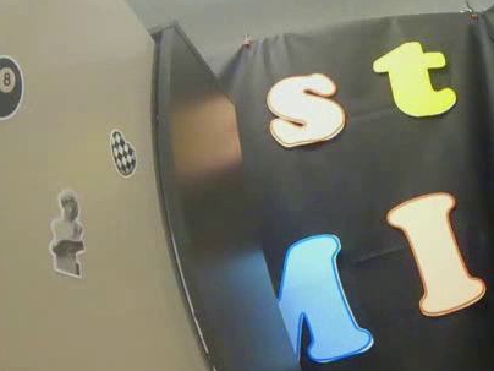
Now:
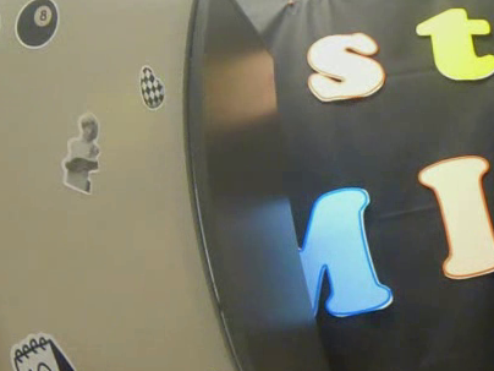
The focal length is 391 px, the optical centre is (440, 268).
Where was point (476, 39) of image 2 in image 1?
[432, 73]
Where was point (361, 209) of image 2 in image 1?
[333, 255]
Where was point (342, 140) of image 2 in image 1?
[309, 185]
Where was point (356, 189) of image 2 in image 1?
[326, 235]
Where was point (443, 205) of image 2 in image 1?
[413, 244]
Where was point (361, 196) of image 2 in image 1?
[332, 242]
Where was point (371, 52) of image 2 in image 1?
[329, 92]
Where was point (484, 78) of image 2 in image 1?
[443, 113]
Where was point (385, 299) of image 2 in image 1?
[366, 341]
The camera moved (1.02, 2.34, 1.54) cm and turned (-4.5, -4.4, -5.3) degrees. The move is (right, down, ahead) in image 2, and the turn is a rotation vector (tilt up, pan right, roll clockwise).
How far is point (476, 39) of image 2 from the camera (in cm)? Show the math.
Match in image 1: (432, 73)
Lens distortion: too large to triangulate
Estimated depth ≈ 92.0 cm
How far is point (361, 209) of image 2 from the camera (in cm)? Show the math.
Match in image 1: (333, 255)
Lens distortion: too large to triangulate
Estimated depth ≈ 84.5 cm
